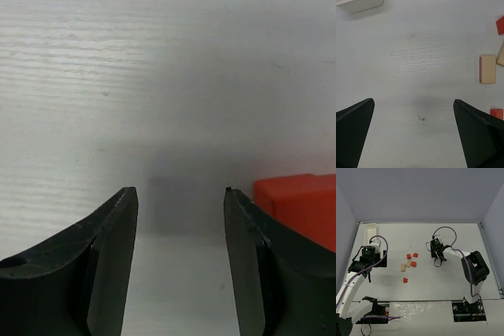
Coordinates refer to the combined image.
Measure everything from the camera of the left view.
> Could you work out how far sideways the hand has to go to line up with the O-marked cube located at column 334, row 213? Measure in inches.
right by 2.5 in
